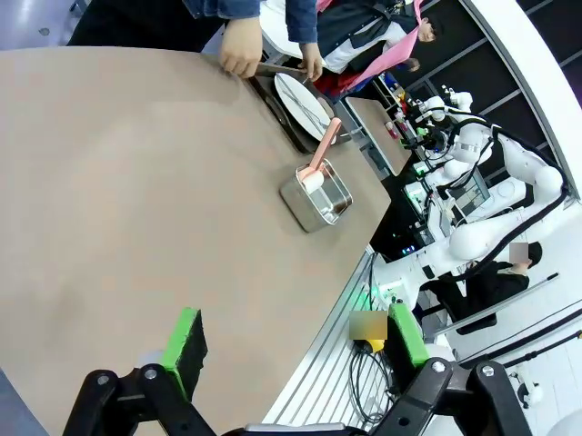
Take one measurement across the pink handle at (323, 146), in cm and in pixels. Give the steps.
True span ≈ 10.7 cm
Edges: (313, 168), (338, 118)
Apparent span = √((338 − 313)² + (168 − 118)²) = 56 px
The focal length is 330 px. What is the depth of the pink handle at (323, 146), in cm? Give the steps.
Depth = focal length × true span / apparent span = 330 × 10.7 / 56 = 63.1 cm
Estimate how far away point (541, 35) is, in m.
2.98
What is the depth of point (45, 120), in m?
0.31
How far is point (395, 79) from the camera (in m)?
4.33
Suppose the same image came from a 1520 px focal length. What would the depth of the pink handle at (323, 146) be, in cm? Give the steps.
Depth = focal length × true span / apparent span = 1520 × 10.7 / 56 = 290.4 cm
